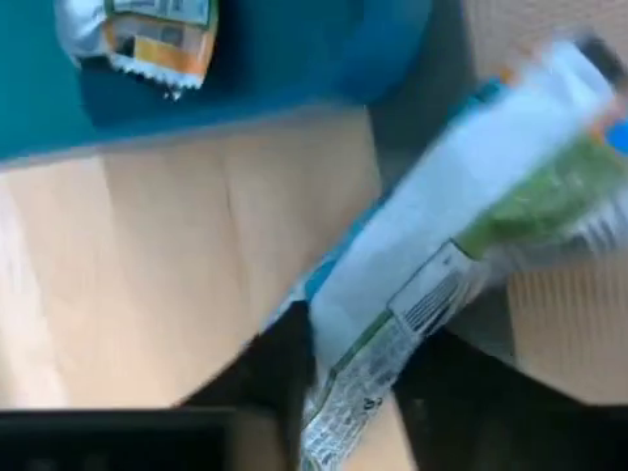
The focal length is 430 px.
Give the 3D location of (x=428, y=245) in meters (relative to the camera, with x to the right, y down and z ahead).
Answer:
(0.021, 0.002, 0.078)

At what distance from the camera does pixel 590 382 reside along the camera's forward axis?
0.325 feet

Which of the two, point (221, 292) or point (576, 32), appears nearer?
point (576, 32)

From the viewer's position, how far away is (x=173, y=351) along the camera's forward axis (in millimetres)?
142

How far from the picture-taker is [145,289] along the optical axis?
141 millimetres

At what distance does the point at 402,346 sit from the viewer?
3.34 inches

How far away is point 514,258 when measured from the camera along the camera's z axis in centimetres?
7.8

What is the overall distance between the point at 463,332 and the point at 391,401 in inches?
1.13

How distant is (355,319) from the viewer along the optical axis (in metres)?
0.084

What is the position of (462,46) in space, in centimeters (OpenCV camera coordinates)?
(3.3, -4.2, 9.4)

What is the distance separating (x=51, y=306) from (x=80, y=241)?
0.111 feet

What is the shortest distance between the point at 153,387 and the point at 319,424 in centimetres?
8.4

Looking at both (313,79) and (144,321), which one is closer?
(313,79)

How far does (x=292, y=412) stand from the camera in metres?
0.069

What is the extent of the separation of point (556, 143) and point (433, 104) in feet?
0.111

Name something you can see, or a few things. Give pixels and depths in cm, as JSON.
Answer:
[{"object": "granola bar", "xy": [510, 185], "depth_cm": 7.2}, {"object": "wrapper", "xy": [595, 131], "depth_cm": 6.9}]

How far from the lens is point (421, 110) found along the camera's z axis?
3.89 inches

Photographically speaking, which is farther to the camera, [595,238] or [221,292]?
[221,292]
